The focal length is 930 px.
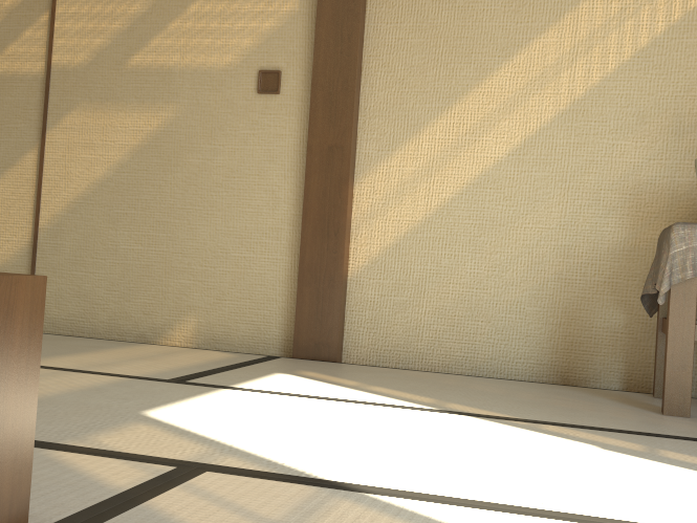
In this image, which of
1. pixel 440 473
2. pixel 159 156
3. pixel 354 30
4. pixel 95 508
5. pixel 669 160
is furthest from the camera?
pixel 159 156

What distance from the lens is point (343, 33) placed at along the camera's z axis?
3.76 metres

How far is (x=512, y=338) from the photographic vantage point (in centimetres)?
364

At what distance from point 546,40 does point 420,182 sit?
739 mm

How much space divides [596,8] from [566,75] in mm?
280

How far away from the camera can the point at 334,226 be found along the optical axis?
3749 millimetres

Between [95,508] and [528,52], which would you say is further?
[528,52]

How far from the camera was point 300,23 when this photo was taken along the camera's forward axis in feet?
12.8

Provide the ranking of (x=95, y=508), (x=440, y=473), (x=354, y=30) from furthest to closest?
(x=354, y=30) → (x=440, y=473) → (x=95, y=508)

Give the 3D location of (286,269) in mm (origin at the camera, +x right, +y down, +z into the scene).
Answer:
(-259, 34, 3880)

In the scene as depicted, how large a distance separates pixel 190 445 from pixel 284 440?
22 cm

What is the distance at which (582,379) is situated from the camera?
3569mm

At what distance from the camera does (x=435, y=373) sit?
357 centimetres

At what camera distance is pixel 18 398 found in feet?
3.98

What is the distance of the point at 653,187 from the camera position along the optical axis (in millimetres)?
3516

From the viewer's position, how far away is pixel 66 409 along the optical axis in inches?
87.7

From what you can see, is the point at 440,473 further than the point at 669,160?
No

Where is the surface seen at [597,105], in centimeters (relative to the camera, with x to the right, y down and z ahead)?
(96, -60, 357)

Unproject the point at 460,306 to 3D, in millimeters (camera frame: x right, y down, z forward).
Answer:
(442, 177, 3690)

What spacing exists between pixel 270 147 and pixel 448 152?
0.75 meters

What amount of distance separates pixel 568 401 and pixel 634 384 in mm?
613

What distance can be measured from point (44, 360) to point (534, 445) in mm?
1739

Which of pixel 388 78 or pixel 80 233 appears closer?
pixel 388 78
